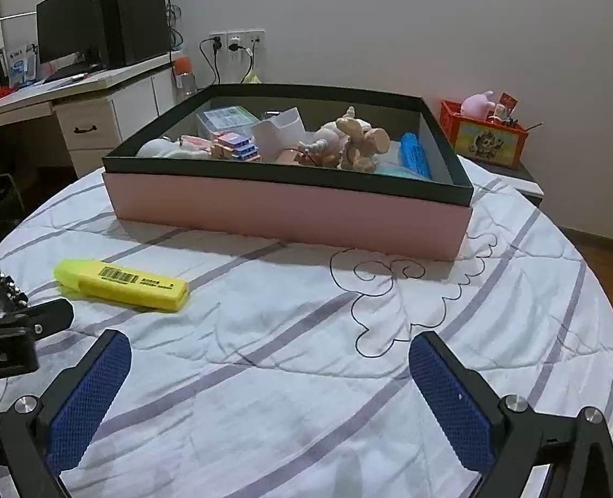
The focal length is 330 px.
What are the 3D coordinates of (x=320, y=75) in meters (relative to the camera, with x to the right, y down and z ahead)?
(0.070, -0.703, 1.228)

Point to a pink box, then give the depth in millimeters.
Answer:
(291, 210), 225 millimeters

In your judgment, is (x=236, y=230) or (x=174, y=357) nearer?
(x=174, y=357)

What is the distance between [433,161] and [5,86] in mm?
2525

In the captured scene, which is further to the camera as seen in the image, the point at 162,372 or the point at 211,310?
the point at 211,310

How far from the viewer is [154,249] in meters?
0.227

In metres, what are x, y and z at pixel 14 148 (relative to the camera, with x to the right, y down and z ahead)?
(-1.809, -0.629, 1.418)

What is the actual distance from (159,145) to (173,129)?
0.077m

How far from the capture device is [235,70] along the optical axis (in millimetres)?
1244

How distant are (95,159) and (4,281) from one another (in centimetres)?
107.5

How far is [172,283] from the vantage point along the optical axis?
18.9 cm

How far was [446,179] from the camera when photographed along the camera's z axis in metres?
0.250

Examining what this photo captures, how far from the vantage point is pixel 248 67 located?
4.021 ft

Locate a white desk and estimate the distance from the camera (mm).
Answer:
(80, 102), 859 mm

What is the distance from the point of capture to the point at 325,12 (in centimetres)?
104.9

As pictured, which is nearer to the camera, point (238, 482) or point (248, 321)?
point (238, 482)

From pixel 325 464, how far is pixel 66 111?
1292mm

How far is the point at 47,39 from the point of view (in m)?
1.032

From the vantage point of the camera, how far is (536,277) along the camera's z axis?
0.210m

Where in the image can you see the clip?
(7, 285)
